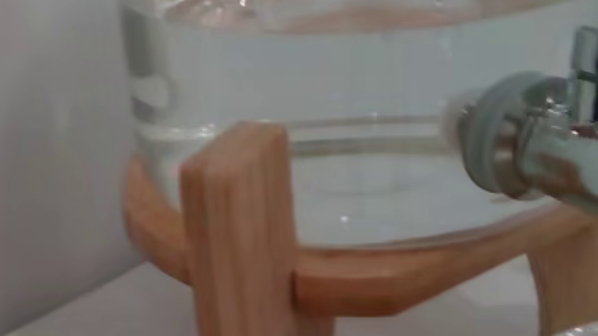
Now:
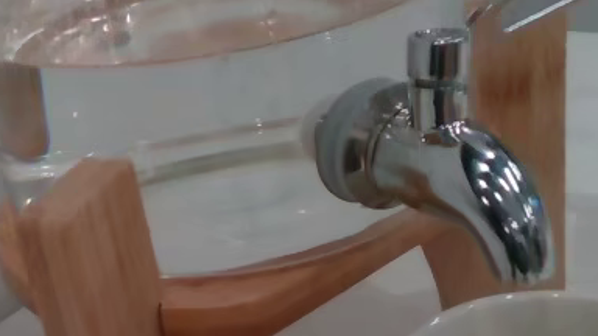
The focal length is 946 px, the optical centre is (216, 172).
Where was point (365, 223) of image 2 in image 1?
[495, 216]
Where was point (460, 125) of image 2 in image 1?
out of view
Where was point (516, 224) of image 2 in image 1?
out of view
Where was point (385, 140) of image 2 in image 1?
[538, 131]
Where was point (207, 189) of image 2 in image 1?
[352, 163]
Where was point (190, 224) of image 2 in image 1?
[331, 197]
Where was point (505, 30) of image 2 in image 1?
out of view
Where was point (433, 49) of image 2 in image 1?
out of view
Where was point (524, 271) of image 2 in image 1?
out of view
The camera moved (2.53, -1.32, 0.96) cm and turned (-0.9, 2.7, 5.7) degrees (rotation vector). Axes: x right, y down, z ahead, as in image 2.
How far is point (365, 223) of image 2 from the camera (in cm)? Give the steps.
Match in image 1: (495, 216)
Lens distortion: small
Corrected for the turn = (495, 216) rotated by (0.9, -2.7, -5.7) degrees = (449, 175)
Parallax in x = 449 - 365 = 84 px
Pixels from centre = 449 - 216 = 233 px
Depth = (focal length * move right - pixels from centre * move ahead) / parallax = (946 * 2.53 - 233 * 0.96) / 84 = (2393.38 - 223.68) / 84 = 2169.7 / 84 = 25.8 cm
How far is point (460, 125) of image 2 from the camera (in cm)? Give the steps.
Match in image 1: out of view, so can't triangulate
Estimated depth ≈ 21.5 cm
